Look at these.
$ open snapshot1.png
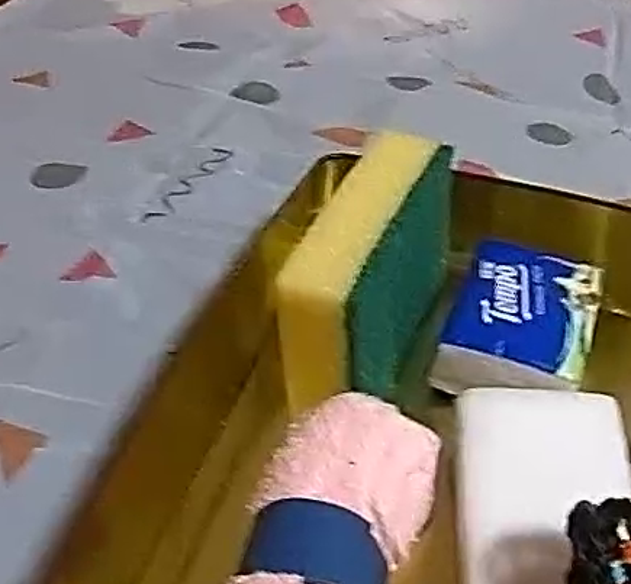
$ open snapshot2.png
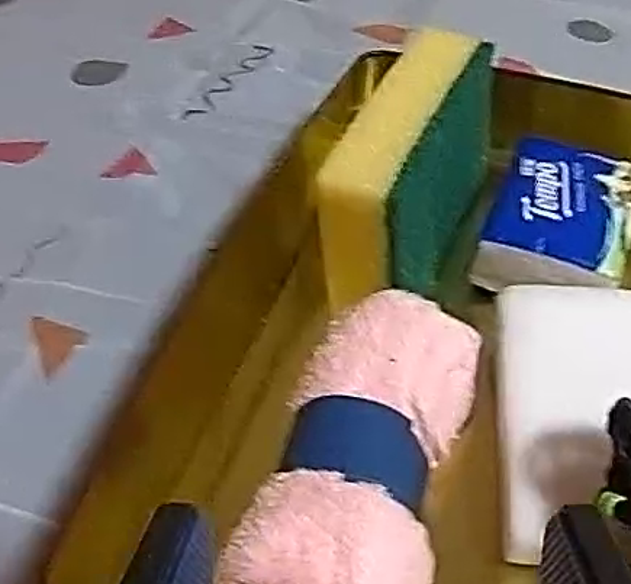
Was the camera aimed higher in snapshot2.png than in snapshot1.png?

no

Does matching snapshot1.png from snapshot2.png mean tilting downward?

no

